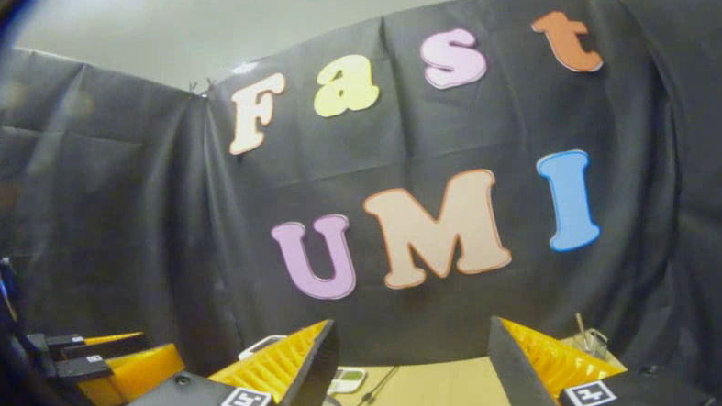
- Camera distance of the point at (585, 277)? No need to be exact.
- 638 millimeters
- At what distance from the camera does the point at (272, 18) appear? No need to be exact.
- 1428 millimeters
- Tell me the distance from the viewpoint to the point at (546, 18). No need to be exact.
- 685 millimeters
- Is the point at (352, 147) out past 2000 millimeters from the camera? Return a boolean.
- false
- Could you check if the point at (437, 47) is closer to the camera than 500 millimeters? Return a boolean.
- false
- Which lies at a shorter distance from the camera: the point at (432, 250) or the point at (182, 251)?
- the point at (432, 250)
- Measure how far the point at (182, 251) and the point at (546, 18) are from each other. No need to be exact.
- 1587 millimeters
